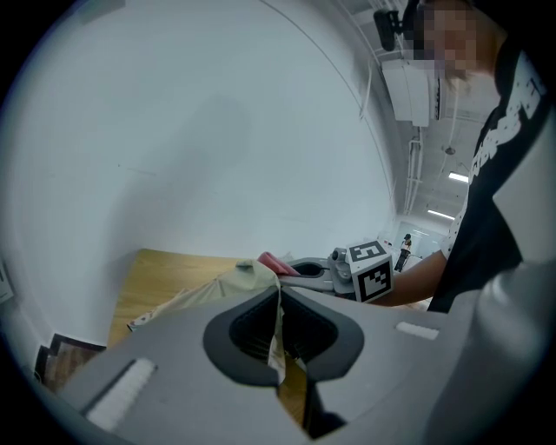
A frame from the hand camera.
More than 200 cm between the camera and point (334,149)? Return a boolean. Answer: false
More than 30 cm between the camera and point (351,289)? Return a boolean. Answer: false
More than 80 cm between the camera and point (246,249)? Return a boolean. Answer: false
More than 100 cm between the camera and point (281,221)? Return a boolean. Answer: false
More than 60 cm between the camera and point (362,213)? Return a boolean. Answer: true
More than 36 cm between the camera and point (256,169)? Return a boolean. Answer: true
